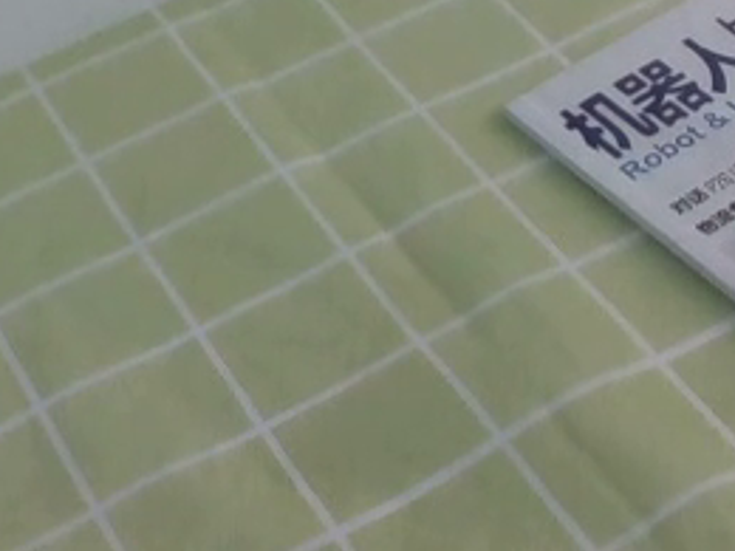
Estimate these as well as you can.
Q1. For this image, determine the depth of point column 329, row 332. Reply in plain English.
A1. Looking through the camera, point column 329, row 332 is about 47.5 cm away.

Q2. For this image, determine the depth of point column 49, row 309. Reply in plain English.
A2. Looking through the camera, point column 49, row 309 is about 49.4 cm away.

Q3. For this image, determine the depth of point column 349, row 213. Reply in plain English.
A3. Looking through the camera, point column 349, row 213 is about 50.6 cm away.

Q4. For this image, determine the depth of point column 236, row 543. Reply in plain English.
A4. Looking through the camera, point column 236, row 543 is about 43.2 cm away.

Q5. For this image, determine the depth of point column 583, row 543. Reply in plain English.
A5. Looking through the camera, point column 583, row 543 is about 42.1 cm away.

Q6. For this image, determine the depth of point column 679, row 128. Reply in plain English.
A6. Looking through the camera, point column 679, row 128 is about 51.0 cm away.

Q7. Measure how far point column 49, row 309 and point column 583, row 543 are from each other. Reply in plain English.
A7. The direct distance between point column 49, row 309 and point column 583, row 543 works out to 17.1 cm.

